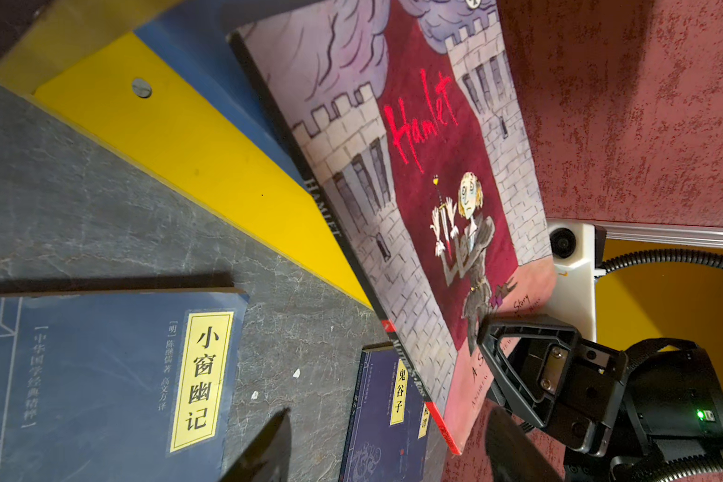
- the yellow label at 208,333 size along longest axis (cm): 9.3
- the navy book at 105,378 depth from viewpoint (cm): 18.5
- width of the yellow label at 208,333 (cm): 2.9
- distance from camera to the yellow label at 208,333 (cm): 23.0
- spatial distance the yellow label at 208,333 to the navy book at 105,378 (cm): 5.8
